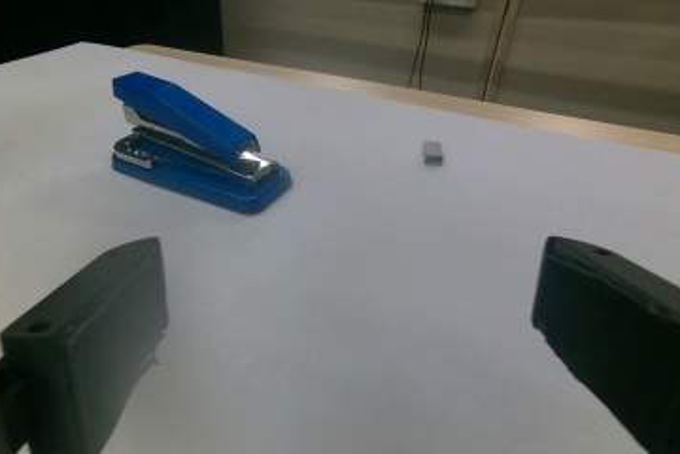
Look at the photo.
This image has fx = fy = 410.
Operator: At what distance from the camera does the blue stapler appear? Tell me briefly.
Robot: 0.273 m.
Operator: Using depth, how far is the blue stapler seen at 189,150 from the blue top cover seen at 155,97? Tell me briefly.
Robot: Close to 0.039 m.
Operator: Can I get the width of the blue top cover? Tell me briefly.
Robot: About 0.027 m across.
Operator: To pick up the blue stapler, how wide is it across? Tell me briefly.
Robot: About 0.058 m.
